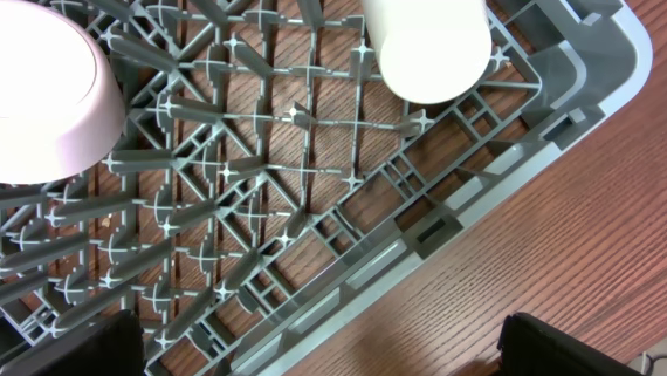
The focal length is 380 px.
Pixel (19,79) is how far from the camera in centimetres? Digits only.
21.5
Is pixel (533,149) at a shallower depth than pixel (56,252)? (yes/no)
yes
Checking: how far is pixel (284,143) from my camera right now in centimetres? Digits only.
31.1
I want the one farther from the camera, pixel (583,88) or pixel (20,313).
pixel (20,313)
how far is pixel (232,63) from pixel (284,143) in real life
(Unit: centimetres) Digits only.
7.7
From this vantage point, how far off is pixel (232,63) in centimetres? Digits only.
30.5
